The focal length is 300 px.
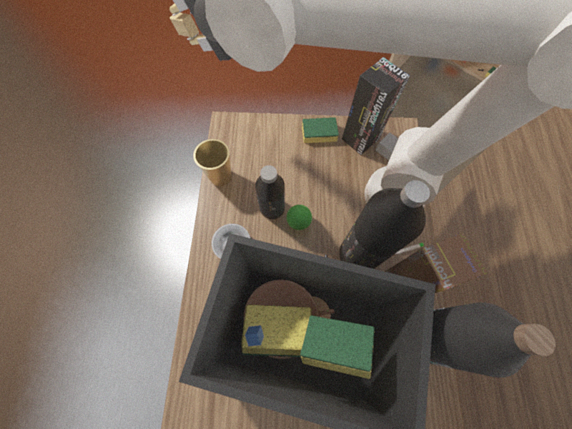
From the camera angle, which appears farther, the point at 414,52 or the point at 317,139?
the point at 317,139

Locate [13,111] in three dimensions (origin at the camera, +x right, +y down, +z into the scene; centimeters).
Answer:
(-147.5, -55.5, 161.4)

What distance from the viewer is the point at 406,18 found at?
294 millimetres

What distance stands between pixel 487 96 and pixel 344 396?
1.716 ft

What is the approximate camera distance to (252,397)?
36.4cm

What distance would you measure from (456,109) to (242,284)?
1.524 ft

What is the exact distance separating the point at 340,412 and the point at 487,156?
87.6cm

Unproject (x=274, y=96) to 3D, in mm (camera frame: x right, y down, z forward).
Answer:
(-65, -652, 1654)

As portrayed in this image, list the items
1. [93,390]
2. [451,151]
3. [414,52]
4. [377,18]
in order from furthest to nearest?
[93,390]
[451,151]
[414,52]
[377,18]

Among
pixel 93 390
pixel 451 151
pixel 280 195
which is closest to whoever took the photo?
pixel 451 151

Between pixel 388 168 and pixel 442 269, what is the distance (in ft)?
0.69

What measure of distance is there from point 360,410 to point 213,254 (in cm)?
39.8

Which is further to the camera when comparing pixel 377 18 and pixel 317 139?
pixel 317 139

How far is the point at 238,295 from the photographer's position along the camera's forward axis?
1.861 feet

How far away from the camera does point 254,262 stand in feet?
1.79

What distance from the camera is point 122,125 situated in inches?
62.26

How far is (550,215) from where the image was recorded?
2.260 ft

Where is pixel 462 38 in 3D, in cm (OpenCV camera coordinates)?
(17.3, -17.3, 29.4)

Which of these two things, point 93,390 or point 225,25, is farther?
point 93,390

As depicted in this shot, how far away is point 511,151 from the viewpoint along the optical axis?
818mm

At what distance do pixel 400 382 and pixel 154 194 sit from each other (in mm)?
1327

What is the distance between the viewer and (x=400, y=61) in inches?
64.90

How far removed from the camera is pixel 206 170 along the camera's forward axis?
628 mm
